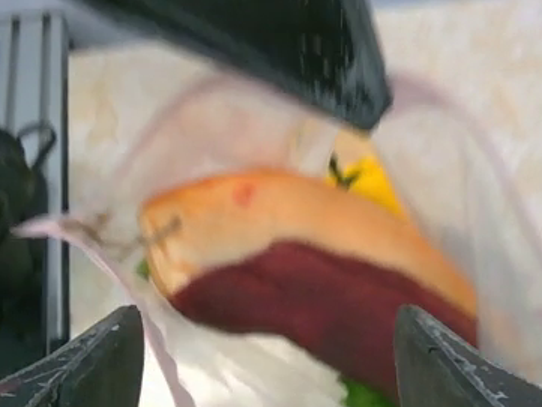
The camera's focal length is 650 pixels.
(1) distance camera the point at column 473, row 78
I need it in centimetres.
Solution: 58.7 centimetres
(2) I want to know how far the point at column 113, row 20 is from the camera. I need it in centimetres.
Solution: 15.3 centimetres
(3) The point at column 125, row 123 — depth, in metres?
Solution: 0.570 metres
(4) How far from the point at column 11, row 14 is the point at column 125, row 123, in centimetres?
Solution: 19.9 centimetres
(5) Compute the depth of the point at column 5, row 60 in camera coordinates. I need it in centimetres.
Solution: 62.1 centimetres
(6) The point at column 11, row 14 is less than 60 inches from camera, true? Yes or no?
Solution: yes
